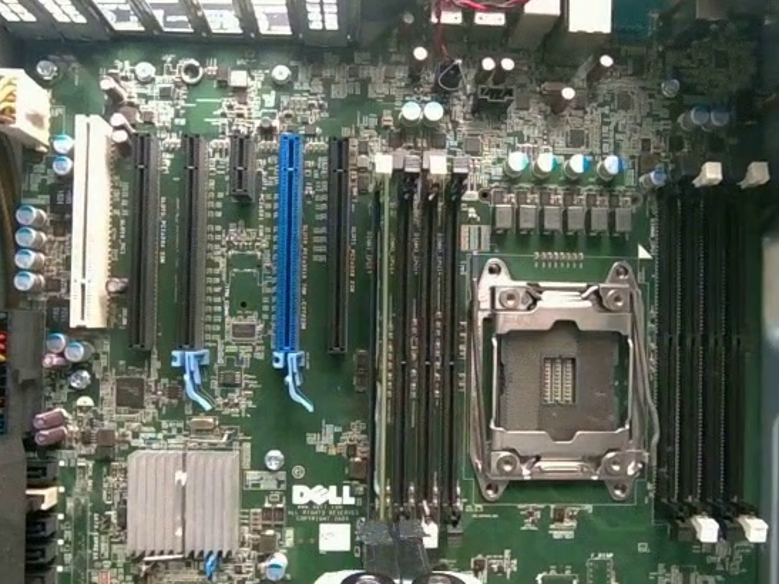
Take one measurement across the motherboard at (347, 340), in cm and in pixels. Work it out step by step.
Physical size ≈ 30.3 cm
Opposite edges: (48, 342), (754, 338)
Size in the image = sqrt((754 - 48)^2 + (342 - 338)^2) = 706 px
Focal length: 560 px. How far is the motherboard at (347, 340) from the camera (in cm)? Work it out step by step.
Depth = focal length * physical size / size in the image = 560 * 30.3 / 706 = 24.0 cm
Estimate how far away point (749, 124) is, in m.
0.248
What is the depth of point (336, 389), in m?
0.241
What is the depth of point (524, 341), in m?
0.240
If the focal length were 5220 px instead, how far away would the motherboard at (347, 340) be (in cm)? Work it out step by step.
Depth = focal length * physical size / size in the image = 5220 * 30.3 / 706 = 224.0 cm
